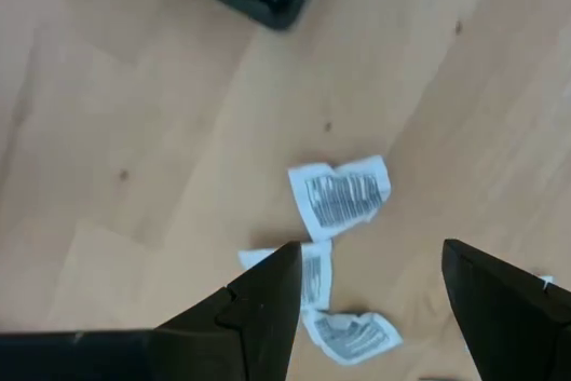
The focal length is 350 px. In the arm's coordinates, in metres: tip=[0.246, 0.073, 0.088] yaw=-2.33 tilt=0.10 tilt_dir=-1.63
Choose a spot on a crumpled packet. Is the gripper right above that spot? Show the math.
Crumpled packet: pixel (339, 196)
Going straight down, the gripper lands at: (343, 180)
Error right in the picture ≈ -0.003 m
Error up in the picture ≈ -0.010 m
Picture right, in the arm's axes = (cos(yaw), sin(yaw)) = (cos(-2.33), sin(-2.33)) = (-0.688, -0.725)
Picture up, in the arm's axes = (-sin(yaw), cos(yaw)) = (0.725, -0.688)
Move = error right · picture right + error up · picture up = -0.003 · (-0.688, -0.725) + (-0.010) · (0.725, -0.688) = (-0.005, 0.009) m
New position = tip + move = (0.246, 0.073) + (-0.005, 0.009) = (0.241, 0.082) m
Length of the move = √((-0.005)² + 0.009²) = 0.010 m
Lined up (within 0.02 m)? 0.010 < 0.02, so yes
